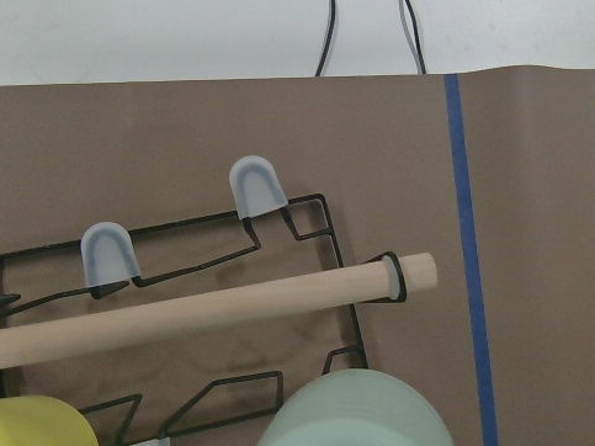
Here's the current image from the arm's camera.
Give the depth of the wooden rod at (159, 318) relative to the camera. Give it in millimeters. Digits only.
205

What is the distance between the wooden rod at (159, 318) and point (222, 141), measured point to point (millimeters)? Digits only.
215

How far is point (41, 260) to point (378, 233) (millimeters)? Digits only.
226

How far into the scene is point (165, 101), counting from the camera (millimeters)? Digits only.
401

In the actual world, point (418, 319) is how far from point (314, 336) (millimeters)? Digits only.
71

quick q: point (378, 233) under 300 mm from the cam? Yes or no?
no

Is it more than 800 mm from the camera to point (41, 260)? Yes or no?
no

